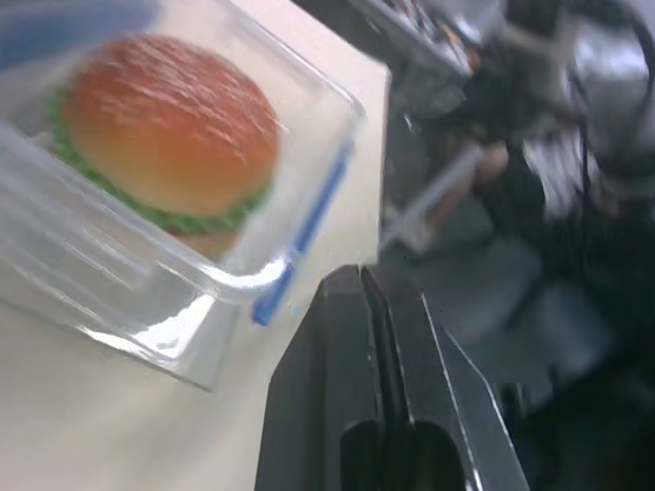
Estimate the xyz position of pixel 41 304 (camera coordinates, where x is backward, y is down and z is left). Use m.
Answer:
(-0.179, 0.023, 0.111)

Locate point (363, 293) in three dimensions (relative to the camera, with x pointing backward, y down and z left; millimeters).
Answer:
(-77, 8, -6)

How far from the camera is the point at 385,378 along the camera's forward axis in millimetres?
62

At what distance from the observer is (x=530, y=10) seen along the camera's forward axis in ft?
0.909

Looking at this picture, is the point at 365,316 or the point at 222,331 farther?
the point at 222,331

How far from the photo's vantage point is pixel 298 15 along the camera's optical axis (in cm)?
53.4

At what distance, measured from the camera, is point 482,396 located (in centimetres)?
6.1

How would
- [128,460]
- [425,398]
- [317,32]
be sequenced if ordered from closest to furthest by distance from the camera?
[425,398]
[128,460]
[317,32]

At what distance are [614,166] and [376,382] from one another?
384 mm

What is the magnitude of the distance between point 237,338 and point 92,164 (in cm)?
9.7

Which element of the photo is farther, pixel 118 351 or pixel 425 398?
pixel 118 351

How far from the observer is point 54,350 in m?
0.173

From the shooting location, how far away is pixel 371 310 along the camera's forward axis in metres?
0.074

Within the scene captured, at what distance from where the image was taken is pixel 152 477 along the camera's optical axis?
16.6 centimetres

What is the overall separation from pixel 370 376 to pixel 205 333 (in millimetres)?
161

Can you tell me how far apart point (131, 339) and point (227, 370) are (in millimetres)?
43

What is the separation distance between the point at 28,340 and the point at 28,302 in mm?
16

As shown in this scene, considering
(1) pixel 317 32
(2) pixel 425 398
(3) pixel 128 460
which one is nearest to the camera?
(2) pixel 425 398

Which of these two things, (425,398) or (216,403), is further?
(216,403)

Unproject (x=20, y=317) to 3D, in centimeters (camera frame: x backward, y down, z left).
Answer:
(-17.3, 2.7, 11.6)

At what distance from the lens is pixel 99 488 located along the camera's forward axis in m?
0.156

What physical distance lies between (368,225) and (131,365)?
7.54 inches

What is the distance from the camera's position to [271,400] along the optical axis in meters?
0.063
